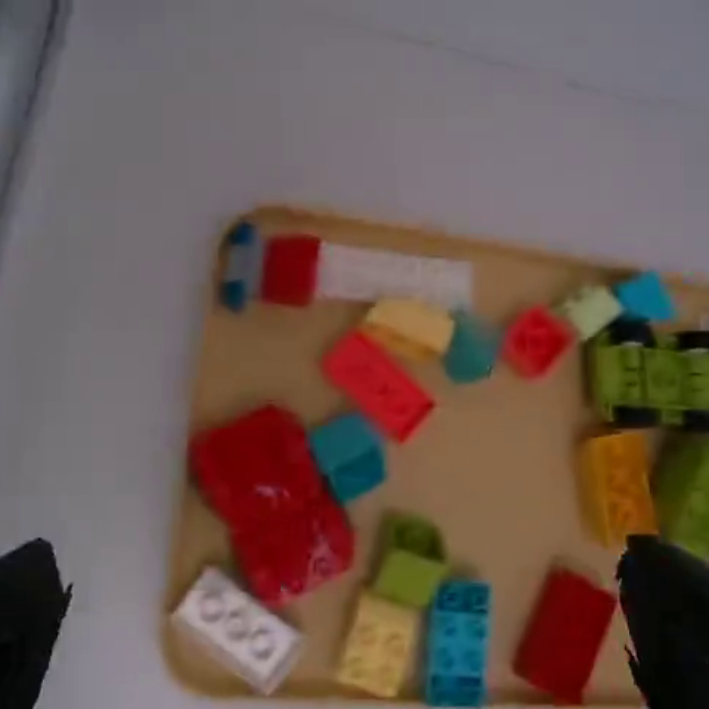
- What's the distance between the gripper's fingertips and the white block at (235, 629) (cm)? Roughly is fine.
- ~23 cm
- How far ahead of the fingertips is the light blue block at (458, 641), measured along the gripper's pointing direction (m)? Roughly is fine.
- ~0.14 m
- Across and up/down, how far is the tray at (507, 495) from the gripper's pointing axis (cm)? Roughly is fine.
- 10 cm right, then 15 cm down
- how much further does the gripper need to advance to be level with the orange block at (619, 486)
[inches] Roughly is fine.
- ~8 in
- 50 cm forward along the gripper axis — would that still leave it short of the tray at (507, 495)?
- no
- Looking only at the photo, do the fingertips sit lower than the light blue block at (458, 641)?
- no
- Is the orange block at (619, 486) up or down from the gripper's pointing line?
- down
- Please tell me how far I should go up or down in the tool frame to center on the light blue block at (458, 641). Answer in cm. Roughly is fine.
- 20 cm down
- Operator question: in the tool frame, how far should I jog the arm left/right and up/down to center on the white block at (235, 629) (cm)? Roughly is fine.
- 5 cm left, then 18 cm down
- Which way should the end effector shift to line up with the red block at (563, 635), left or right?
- right
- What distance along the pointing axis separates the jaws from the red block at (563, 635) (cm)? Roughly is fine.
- ~14 cm
